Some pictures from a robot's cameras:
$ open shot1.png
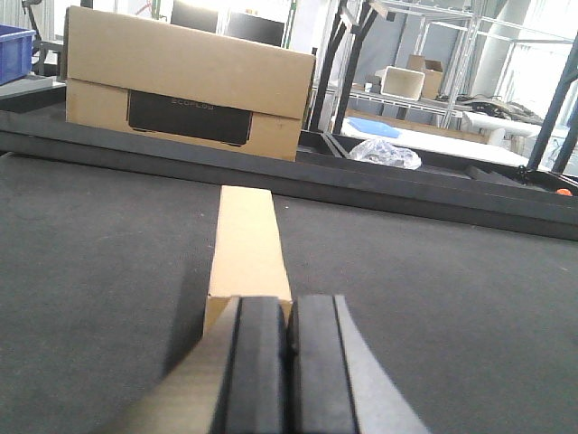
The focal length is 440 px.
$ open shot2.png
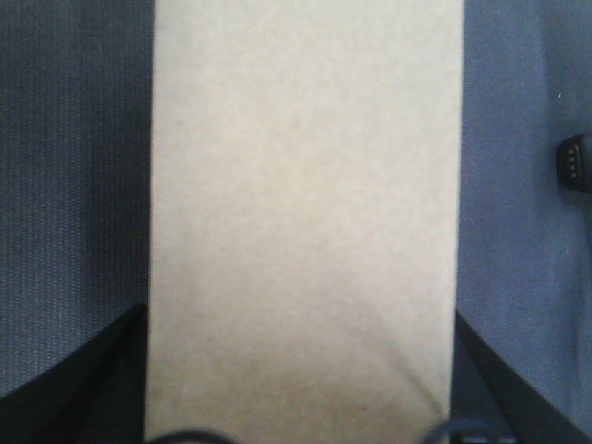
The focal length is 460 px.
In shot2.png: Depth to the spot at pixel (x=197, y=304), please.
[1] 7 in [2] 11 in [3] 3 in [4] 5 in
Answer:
3
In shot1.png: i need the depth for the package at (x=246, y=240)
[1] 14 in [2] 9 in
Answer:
1
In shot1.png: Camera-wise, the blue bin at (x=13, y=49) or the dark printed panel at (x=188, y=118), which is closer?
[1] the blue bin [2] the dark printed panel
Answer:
2
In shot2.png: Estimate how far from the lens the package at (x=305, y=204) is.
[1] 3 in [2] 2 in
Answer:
1
